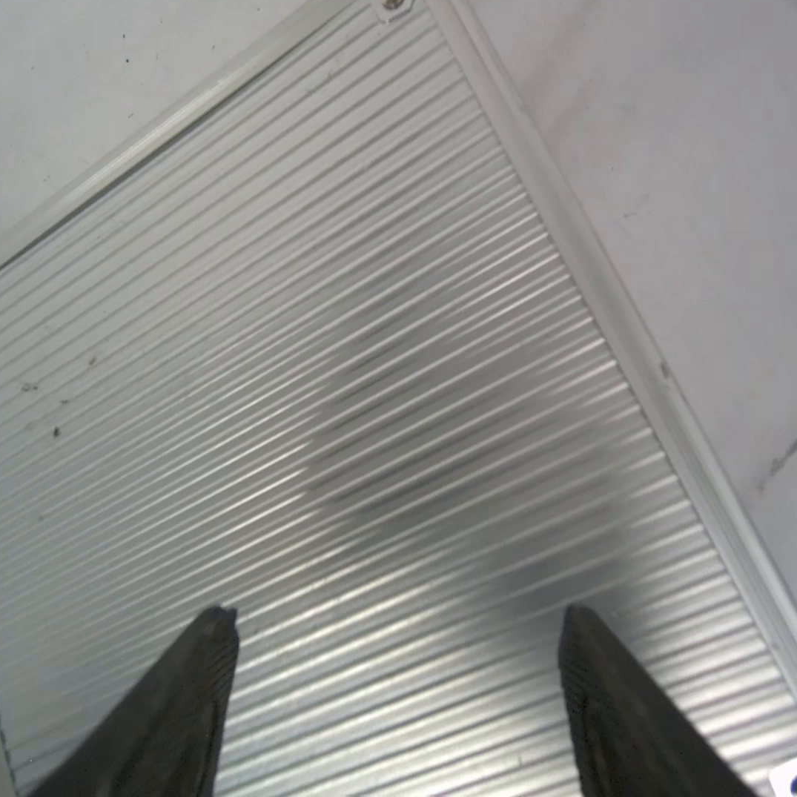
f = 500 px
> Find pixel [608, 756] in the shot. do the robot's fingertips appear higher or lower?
The robot's fingertips are higher in the shot.
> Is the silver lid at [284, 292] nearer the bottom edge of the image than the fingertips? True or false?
False.
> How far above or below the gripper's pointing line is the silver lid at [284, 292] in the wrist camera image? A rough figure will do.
The vertical component of the silver lid at [284, 292]'s offset from the gripper axis, in the wrist image, is 4 centimeters up.
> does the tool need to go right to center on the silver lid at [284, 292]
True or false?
False.
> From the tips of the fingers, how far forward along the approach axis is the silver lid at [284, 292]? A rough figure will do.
To be level with the silver lid at [284, 292], the gripper must still advance 6 centimeters.
